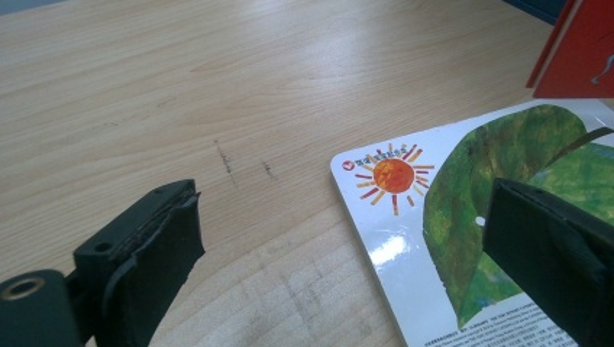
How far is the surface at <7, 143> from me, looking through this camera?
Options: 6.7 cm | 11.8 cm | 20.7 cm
20.7 cm
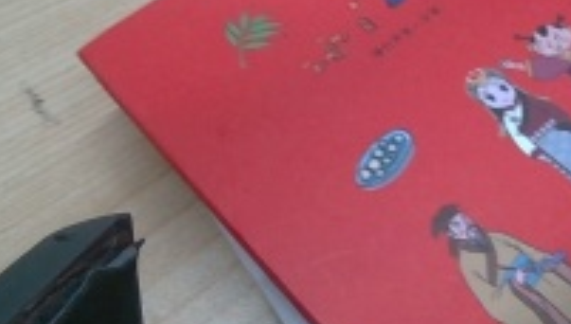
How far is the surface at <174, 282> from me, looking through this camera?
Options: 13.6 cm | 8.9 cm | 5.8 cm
13.6 cm
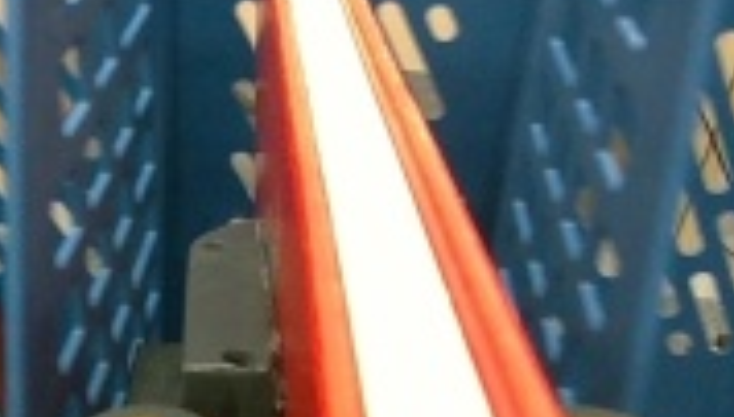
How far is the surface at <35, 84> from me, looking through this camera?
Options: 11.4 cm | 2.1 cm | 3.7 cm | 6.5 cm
11.4 cm
